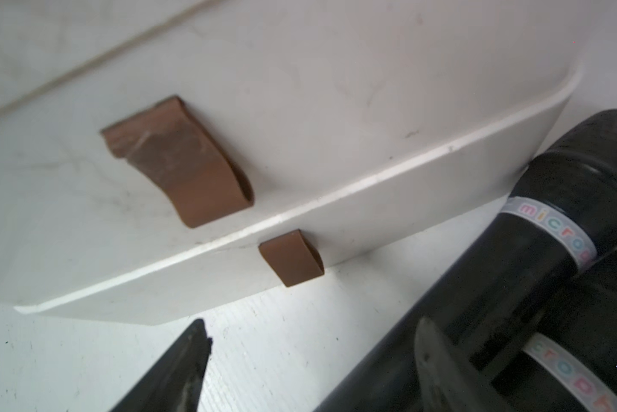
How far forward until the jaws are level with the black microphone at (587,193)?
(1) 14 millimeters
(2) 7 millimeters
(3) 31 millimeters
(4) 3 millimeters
(3) 31 millimeters
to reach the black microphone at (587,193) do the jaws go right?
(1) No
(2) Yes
(2) Yes
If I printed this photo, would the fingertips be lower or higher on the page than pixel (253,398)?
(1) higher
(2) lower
(1) higher
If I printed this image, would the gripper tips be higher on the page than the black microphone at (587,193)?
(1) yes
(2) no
(2) no
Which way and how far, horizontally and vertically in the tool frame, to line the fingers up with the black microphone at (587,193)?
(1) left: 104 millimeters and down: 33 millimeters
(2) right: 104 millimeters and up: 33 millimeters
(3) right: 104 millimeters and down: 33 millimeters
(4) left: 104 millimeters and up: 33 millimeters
(2) right: 104 millimeters and up: 33 millimeters
